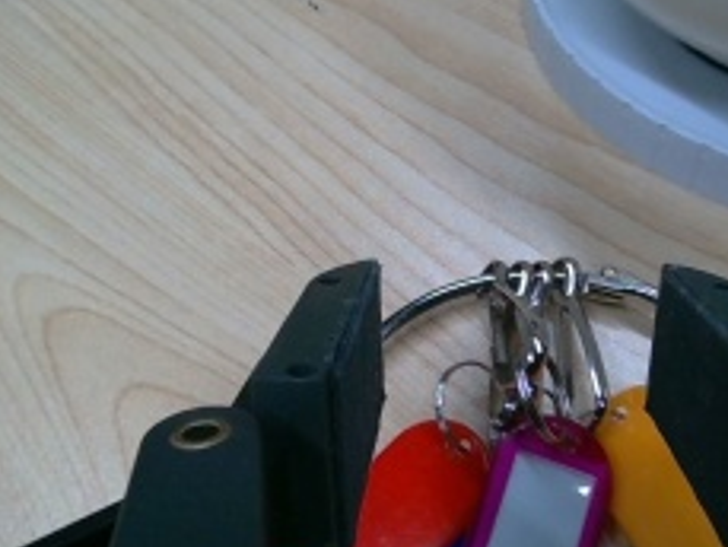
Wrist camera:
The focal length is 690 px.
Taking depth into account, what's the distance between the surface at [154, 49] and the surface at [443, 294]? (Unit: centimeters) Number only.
12.3
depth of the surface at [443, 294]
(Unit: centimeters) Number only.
14.4
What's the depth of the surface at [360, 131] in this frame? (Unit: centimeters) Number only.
17.7
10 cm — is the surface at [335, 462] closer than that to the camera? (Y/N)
Y
